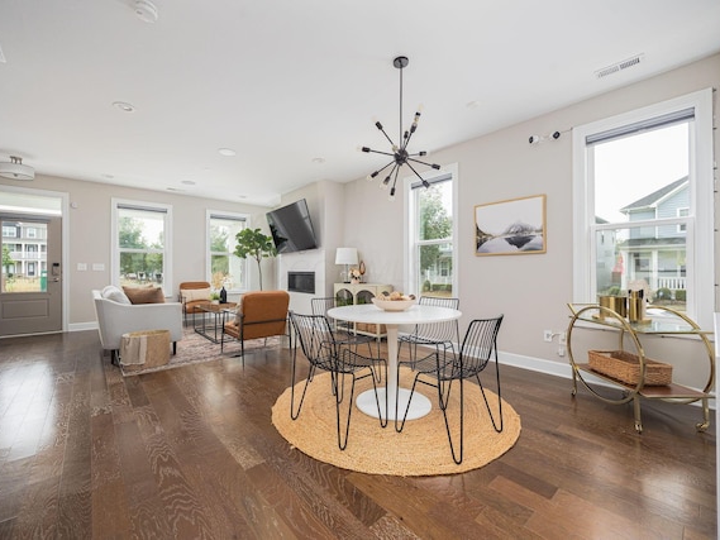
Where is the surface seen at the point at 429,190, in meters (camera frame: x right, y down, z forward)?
(0.98, -1.14, 4.60)

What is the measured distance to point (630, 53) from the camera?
8.11ft

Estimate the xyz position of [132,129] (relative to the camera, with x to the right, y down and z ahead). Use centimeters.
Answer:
(-263, -162, 354)

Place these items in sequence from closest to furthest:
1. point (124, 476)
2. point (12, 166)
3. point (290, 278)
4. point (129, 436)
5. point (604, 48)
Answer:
point (124, 476) → point (129, 436) → point (604, 48) → point (12, 166) → point (290, 278)

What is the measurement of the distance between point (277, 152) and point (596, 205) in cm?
374

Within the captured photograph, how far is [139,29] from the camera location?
2.08 meters

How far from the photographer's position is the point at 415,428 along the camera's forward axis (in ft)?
7.07

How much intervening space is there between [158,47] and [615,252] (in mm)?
4157

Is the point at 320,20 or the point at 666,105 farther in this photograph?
the point at 666,105

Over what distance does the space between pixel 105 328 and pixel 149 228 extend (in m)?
3.60

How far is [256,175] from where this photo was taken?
536cm

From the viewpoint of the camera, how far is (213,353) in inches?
156

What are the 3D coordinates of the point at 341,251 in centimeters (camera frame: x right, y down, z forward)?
(-34, -32, 534)

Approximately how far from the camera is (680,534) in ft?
4.48

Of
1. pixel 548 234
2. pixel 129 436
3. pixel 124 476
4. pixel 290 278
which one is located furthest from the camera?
pixel 290 278

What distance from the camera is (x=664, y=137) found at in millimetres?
2808

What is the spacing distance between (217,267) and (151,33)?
18.3 ft

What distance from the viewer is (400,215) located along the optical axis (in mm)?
4832

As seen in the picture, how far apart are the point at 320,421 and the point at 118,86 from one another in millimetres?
3287

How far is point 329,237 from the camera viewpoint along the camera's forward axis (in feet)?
18.6

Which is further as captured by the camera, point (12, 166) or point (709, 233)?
point (12, 166)

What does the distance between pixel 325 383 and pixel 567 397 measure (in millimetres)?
2064
